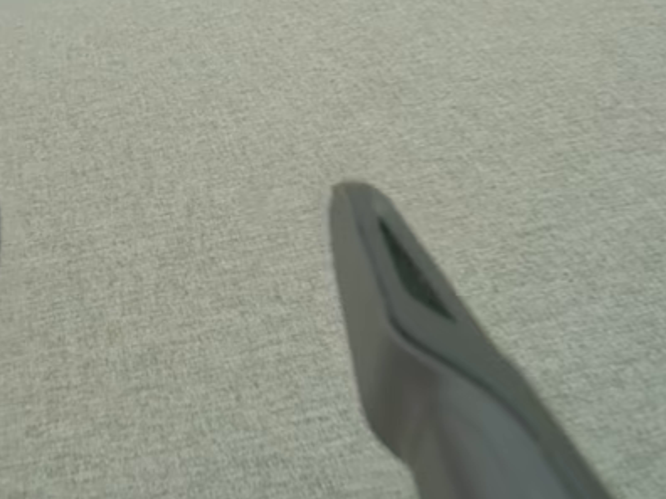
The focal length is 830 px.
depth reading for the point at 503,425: 80 mm
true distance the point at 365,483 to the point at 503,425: 136 mm
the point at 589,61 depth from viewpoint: 352 mm
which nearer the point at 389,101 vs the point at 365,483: the point at 365,483
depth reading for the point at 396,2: 395 mm
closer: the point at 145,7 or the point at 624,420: the point at 624,420
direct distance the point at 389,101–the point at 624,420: 145 mm
